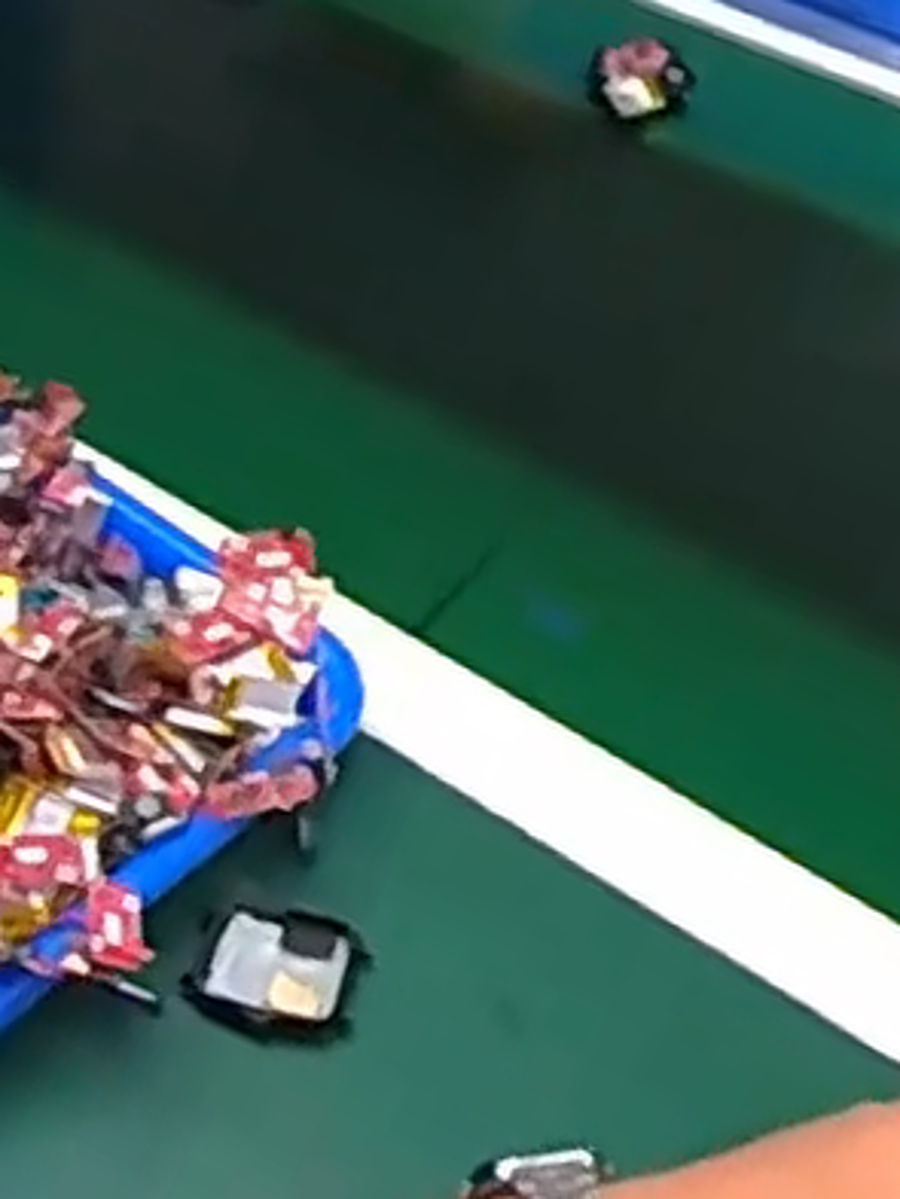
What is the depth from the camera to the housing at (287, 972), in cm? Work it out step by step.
Opposite edges: (187, 972), (362, 972)
True size parallel to the image plane: about 5.0 cm
Apparent size = 362 - 187 = 175 px
Focal length: about 1950 px
Distance = focal length * true size / apparent size = 1950 * 5.0 / 175 = 55.7 cm
